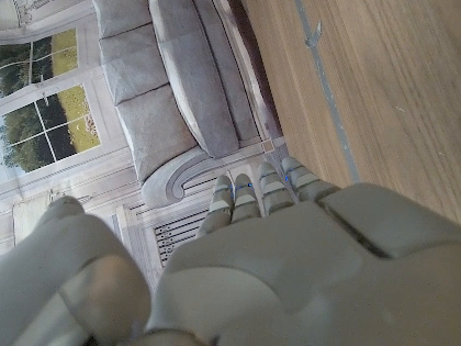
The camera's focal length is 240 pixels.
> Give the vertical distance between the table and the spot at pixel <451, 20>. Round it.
~0.00 m
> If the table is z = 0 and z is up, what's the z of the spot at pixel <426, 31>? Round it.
~0.00 m
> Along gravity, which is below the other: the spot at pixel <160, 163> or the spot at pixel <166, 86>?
the spot at pixel <166, 86>
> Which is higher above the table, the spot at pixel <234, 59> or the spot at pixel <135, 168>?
the spot at pixel <135, 168>
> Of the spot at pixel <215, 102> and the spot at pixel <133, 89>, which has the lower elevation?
the spot at pixel <215, 102>
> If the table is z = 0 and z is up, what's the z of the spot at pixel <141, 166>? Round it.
~0.35 m
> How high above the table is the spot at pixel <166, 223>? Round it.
~0.31 m
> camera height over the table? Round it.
~0.14 m
